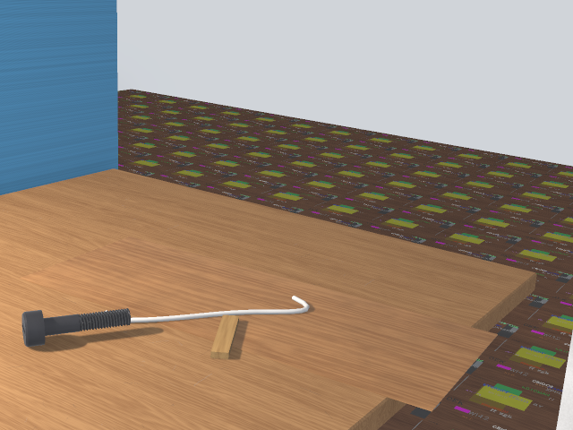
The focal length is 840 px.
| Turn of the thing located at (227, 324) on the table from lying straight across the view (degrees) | 86 |
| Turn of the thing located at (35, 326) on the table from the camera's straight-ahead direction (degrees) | 65 |
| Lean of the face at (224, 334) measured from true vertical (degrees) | 90 |
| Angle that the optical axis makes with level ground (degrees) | 17 |
